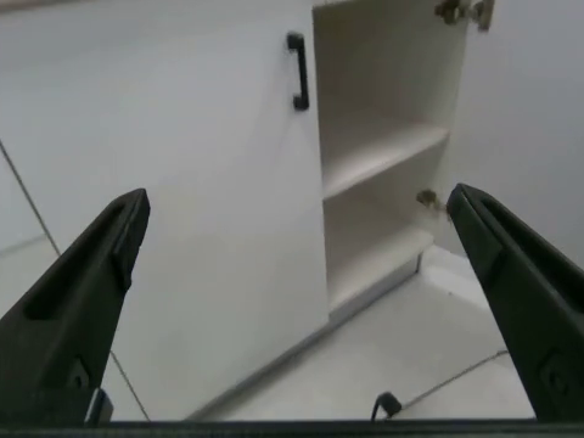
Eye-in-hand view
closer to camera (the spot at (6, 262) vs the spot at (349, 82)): The spot at (6, 262)
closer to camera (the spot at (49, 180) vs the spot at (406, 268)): The spot at (49, 180)
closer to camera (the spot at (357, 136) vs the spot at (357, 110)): The spot at (357, 136)
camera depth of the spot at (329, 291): 855 mm
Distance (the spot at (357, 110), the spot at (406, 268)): 415 mm
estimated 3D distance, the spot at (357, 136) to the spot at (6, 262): 674 mm
